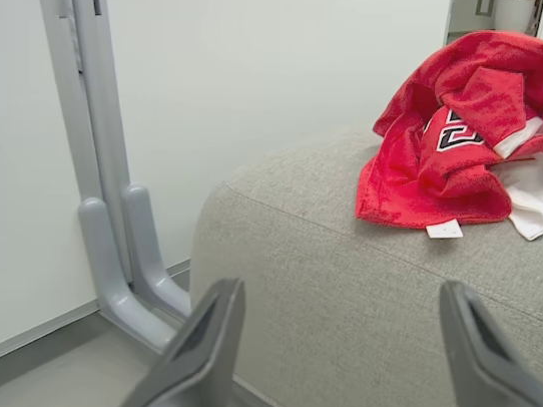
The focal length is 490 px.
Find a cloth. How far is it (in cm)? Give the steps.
Location: (490, 102)
Opposite edges: (473, 34), (503, 219)
Span in the image = sqrt((503 - 473)^2 + (219 - 34)^2) = 187 px
Physical span ≈ 15.8 cm
Distance = focal length * physical span / span in the image = 490 * 15.8 / 187 = 41.4 cm
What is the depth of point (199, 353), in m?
0.084
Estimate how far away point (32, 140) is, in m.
0.587
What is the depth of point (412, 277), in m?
0.395
